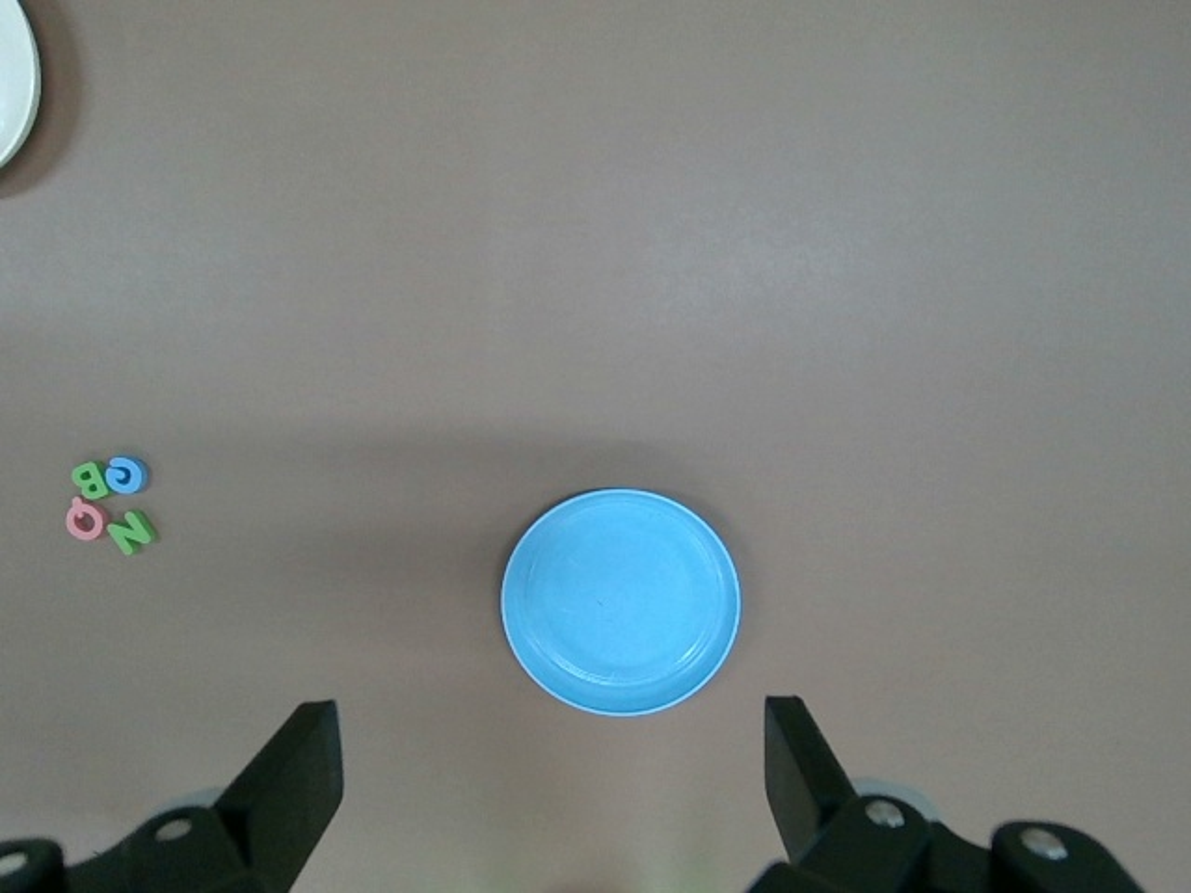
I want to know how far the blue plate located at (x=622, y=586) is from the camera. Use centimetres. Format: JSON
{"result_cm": 61.3}
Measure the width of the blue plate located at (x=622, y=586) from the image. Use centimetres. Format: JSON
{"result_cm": 19.6}
